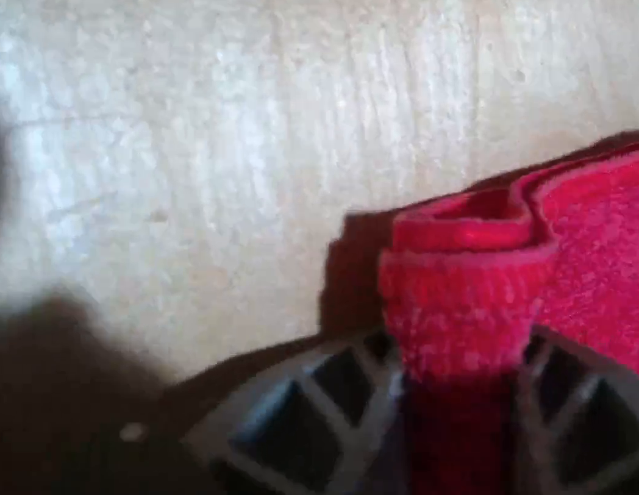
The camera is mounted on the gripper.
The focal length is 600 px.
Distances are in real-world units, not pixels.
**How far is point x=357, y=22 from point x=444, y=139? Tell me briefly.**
About 1.2 in.

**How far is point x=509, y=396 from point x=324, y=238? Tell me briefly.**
About 1.6 in.

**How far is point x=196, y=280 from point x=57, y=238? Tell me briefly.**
About 0.8 in.

